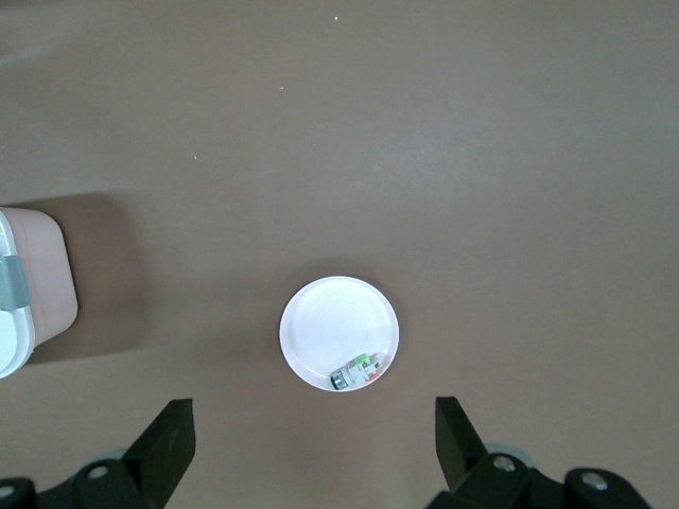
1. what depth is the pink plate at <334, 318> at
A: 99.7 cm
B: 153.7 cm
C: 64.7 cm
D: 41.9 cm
C
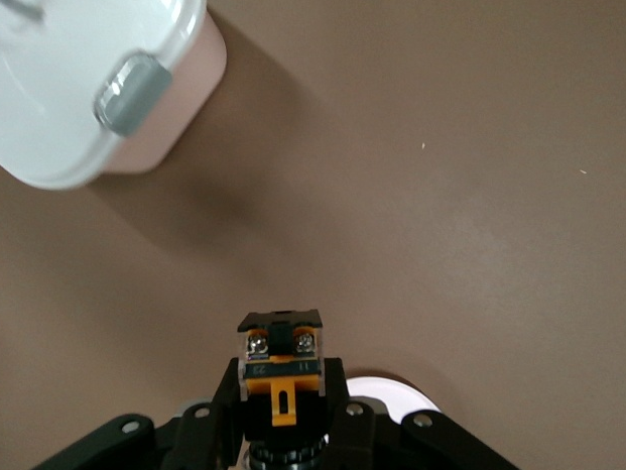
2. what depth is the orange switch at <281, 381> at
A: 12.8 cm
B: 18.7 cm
A
